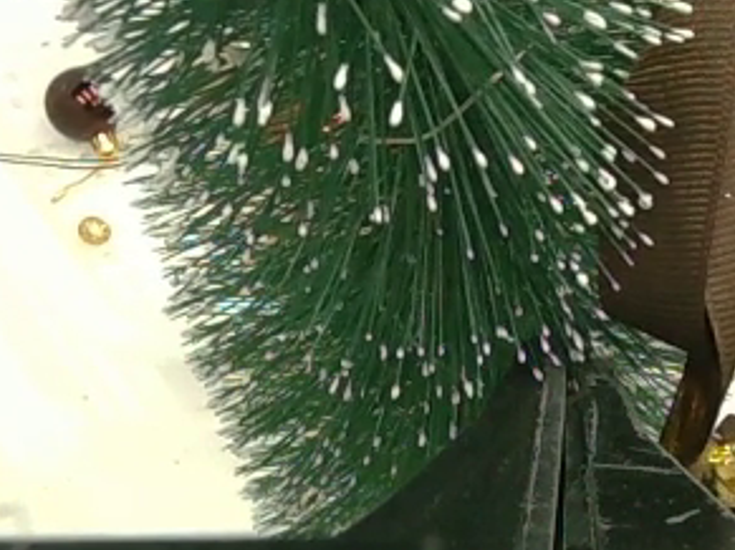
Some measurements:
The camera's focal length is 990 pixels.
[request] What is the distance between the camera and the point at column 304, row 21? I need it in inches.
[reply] The point at column 304, row 21 sits about 4.6 in away.
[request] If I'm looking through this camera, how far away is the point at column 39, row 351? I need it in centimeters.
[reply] About 45.8 cm from the camera.
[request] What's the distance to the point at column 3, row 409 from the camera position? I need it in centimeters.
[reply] The camera is 43.9 cm from the point at column 3, row 409.
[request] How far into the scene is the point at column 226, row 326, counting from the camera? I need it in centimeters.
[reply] Roughly 15.8 cm from the viewpoint.
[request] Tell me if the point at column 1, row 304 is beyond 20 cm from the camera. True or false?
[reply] True
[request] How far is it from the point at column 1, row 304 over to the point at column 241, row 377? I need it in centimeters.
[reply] I'd say 34.2 cm.
